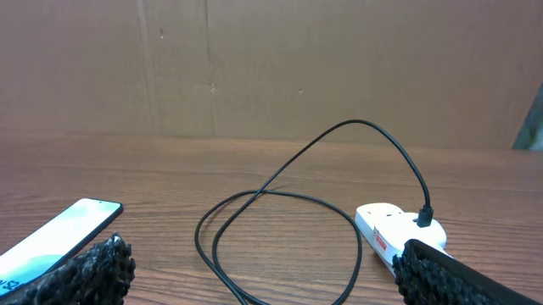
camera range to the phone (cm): 33.2
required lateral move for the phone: left
